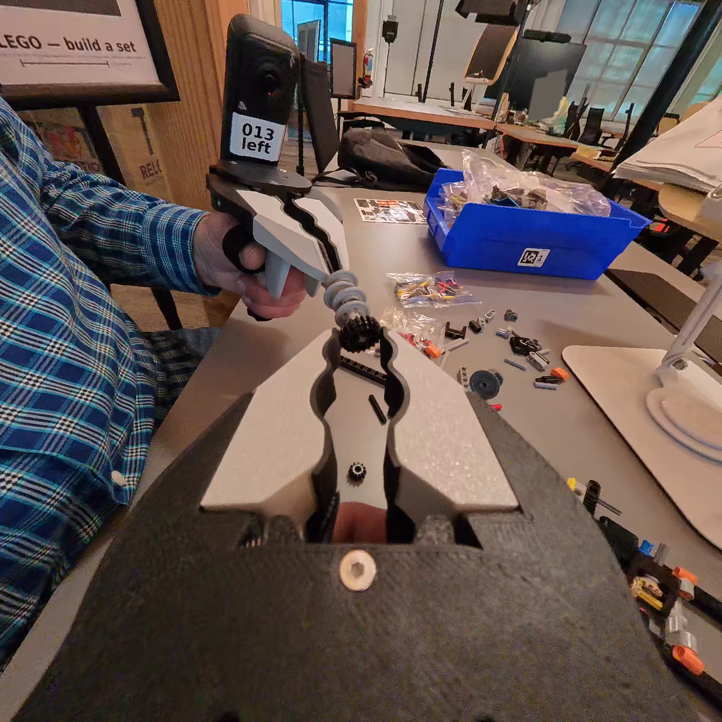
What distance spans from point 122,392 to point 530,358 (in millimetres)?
378

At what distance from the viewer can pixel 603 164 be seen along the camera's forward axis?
7.395 feet

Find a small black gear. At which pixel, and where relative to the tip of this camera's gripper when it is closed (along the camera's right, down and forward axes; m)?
[356, 470], offset (-0.004, 0.098, 0.075)

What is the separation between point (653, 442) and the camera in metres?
0.272

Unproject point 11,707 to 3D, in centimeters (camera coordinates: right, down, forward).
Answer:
(-15.4, 15.3, 13.4)

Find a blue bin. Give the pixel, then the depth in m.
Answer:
(527, 234), 0.456 m

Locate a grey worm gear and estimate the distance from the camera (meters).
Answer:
[346,295], 0.158 meters

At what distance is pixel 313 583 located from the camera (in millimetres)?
48

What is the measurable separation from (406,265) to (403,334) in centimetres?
19.3

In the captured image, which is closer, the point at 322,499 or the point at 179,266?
the point at 322,499

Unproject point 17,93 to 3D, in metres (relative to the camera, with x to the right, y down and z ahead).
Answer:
(-0.441, -0.343, 0.389)

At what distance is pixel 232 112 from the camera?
21.6cm

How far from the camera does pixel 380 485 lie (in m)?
0.223

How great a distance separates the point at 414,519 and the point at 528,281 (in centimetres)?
52.0

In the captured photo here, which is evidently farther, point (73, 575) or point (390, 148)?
point (390, 148)

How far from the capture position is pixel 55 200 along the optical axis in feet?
0.960

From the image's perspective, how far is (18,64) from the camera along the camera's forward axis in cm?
38.0

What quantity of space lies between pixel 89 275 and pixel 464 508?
0.293 m

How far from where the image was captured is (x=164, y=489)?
6.5cm
